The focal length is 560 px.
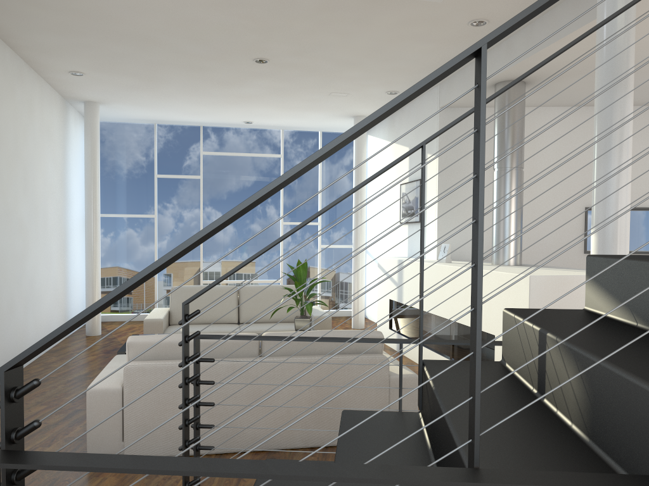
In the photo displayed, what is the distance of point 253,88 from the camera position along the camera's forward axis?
16.9ft

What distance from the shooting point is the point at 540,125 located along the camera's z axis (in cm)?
493

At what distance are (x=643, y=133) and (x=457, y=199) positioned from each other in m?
1.67

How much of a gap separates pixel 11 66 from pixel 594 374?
4.46m

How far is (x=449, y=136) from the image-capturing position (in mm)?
4993

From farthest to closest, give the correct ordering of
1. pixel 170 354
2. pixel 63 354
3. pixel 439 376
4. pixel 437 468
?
pixel 63 354, pixel 170 354, pixel 439 376, pixel 437 468

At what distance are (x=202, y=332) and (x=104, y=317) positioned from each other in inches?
101

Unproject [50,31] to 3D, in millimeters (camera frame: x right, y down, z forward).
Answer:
(-1836, -1514, 3764)

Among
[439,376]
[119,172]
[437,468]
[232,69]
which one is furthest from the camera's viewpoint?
[119,172]

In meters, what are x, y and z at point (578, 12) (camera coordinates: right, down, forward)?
(1.40, -1.35, 3.08)

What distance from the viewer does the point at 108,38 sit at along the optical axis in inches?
153

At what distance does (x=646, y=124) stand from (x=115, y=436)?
4.80 metres

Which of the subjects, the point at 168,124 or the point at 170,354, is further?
the point at 168,124

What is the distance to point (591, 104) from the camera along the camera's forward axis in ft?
15.8

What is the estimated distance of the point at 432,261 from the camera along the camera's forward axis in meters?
4.83

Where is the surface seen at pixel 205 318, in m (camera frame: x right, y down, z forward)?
(-1.11, 0.57, 5.23)

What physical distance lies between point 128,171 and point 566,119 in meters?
4.88

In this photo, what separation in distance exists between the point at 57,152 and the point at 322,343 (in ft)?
12.7

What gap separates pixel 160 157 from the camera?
688 centimetres

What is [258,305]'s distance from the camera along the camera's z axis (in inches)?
211

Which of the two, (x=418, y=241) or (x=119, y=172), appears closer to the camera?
(x=418, y=241)

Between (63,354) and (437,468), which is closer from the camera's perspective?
(437,468)

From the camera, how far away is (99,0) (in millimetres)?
3250
